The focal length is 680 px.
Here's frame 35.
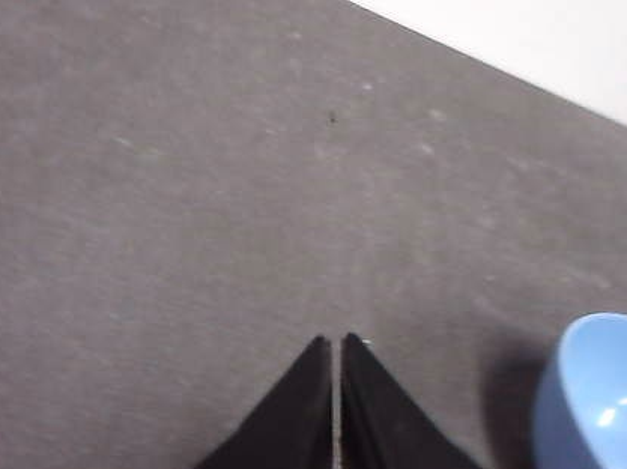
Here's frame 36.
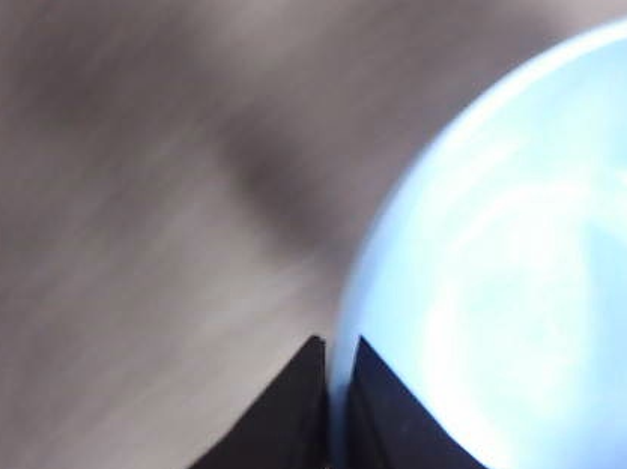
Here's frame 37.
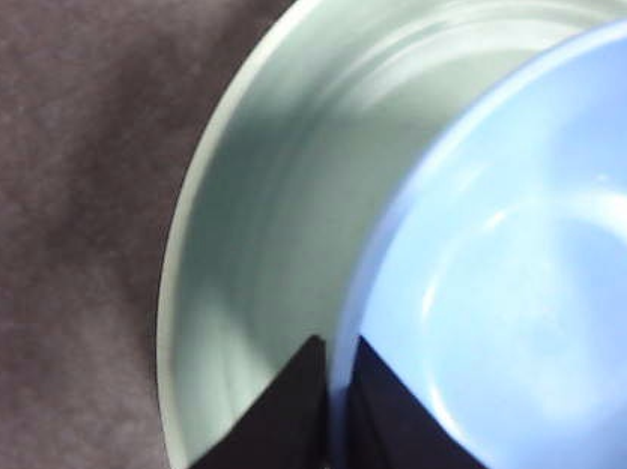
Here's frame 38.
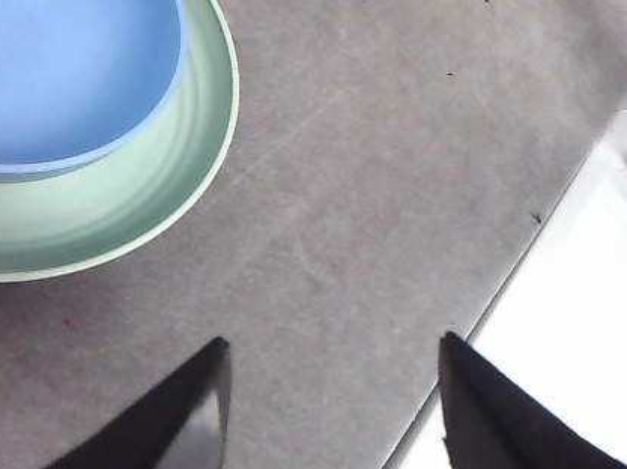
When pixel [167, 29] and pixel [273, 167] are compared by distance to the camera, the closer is pixel [167, 29].
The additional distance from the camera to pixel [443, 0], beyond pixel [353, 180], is 7.8 cm.
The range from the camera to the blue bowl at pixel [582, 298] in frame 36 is 16.4 cm.
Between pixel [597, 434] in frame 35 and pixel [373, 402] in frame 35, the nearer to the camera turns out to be pixel [373, 402] in frame 35.
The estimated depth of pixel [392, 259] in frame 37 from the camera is 14.4 cm.
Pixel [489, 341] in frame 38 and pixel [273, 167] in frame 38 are 15.3 cm apart.
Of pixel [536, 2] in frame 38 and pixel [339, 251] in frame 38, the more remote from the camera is pixel [536, 2] in frame 38.
